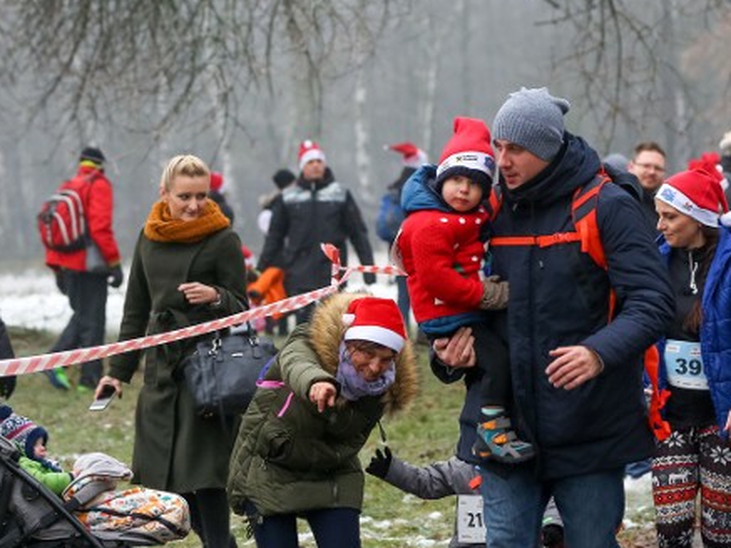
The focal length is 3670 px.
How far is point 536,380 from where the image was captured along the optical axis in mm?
10914

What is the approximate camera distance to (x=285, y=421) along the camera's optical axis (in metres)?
12.8

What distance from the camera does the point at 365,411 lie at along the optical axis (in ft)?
42.1

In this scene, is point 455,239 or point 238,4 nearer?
point 455,239

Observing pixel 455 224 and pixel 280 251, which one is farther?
pixel 280 251

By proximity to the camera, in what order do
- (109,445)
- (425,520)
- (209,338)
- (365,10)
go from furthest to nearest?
(365,10) → (109,445) → (425,520) → (209,338)

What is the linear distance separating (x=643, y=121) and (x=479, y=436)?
24.5 m

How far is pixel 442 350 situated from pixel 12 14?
2577 centimetres

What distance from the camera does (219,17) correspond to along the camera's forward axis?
32.1 meters

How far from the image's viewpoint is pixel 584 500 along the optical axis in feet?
36.1

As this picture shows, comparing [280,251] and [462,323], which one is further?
[280,251]

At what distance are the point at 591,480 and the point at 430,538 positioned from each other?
8.02 meters

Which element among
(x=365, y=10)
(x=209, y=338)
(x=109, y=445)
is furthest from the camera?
(x=365, y=10)

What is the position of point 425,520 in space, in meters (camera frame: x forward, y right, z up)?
(19.98, 0.33, -1.34)

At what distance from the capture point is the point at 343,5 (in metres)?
30.4

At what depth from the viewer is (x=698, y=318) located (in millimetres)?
13439

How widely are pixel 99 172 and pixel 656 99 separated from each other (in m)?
5.98

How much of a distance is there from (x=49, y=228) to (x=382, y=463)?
1941cm

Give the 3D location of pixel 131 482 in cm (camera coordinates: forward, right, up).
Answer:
(1490, -95, -84)

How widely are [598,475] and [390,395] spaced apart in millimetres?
1998

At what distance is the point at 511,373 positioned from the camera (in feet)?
36.1

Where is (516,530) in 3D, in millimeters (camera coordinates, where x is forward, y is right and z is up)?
(11069, 454, -775)

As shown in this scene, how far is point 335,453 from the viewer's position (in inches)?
507
